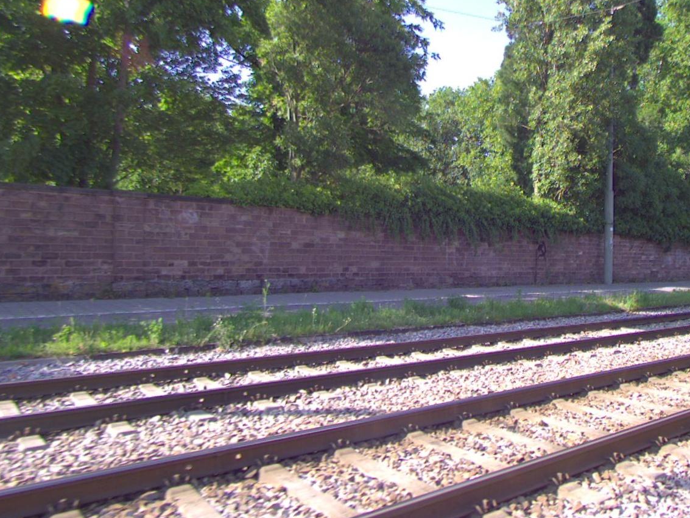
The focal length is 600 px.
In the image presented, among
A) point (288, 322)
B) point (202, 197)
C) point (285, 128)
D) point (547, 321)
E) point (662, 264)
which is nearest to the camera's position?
point (288, 322)

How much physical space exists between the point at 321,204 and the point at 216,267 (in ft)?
10.7

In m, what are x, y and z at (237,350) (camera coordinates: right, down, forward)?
(-1.53, 1.28, 8.99)

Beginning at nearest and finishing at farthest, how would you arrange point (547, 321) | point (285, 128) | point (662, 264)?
point (547, 321)
point (285, 128)
point (662, 264)

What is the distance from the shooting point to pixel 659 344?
9.35 metres

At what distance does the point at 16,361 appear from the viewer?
7.72m

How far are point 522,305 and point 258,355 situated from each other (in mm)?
7746

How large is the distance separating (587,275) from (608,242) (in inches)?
62.1

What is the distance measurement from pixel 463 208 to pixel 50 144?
11.9m

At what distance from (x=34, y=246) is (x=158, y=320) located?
4.24m

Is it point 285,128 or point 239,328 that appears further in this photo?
point 285,128

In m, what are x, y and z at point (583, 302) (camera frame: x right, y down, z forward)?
(5.95, 1.05, 14.56)

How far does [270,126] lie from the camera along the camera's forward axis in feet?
106

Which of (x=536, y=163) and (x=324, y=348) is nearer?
(x=324, y=348)

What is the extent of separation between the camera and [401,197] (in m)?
18.3

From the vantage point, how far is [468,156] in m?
59.9

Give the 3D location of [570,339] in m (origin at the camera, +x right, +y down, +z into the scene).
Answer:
(3.93, 1.34, 10.20)

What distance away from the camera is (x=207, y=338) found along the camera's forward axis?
9106 mm

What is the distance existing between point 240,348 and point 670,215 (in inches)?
992

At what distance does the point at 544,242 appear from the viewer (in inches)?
883

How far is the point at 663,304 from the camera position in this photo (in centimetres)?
1651

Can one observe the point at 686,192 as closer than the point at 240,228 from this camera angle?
No

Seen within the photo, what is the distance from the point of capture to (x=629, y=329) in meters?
11.5
